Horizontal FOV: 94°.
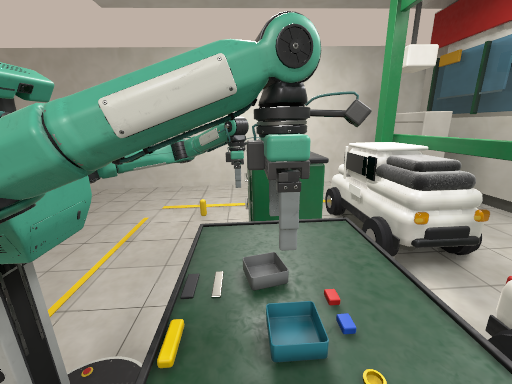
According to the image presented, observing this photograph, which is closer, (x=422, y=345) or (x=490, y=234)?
(x=422, y=345)

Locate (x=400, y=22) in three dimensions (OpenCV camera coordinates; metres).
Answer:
(1.885, -2.211, 3.115)

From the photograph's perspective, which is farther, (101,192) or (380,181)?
(101,192)

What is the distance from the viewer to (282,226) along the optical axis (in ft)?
0.88

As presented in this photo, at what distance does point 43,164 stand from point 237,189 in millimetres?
5195

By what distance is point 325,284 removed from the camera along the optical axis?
31.12 inches

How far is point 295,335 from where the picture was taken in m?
0.60

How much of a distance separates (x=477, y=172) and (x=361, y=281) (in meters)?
4.76

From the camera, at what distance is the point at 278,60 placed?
24.4 cm

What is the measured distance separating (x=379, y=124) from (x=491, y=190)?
2206mm

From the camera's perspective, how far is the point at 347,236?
111.9cm

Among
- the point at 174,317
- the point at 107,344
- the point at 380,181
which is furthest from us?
the point at 380,181

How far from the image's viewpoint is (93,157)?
241 mm

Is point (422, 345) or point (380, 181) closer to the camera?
point (422, 345)

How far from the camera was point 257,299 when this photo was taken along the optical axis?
2.394 feet

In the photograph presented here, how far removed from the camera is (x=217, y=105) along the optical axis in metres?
0.25

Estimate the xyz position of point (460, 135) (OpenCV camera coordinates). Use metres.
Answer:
(3.728, -1.030, 4.354)

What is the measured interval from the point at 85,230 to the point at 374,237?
380.9cm

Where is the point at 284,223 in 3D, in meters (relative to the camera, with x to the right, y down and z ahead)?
(0.032, 0.035, 0.268)

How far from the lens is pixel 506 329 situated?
129.1 centimetres

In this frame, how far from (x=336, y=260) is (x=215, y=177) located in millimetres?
5065

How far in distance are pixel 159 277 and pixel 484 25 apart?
19.520 feet

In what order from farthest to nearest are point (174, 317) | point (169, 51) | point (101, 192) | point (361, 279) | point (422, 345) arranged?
point (101, 192) → point (169, 51) → point (361, 279) → point (174, 317) → point (422, 345)
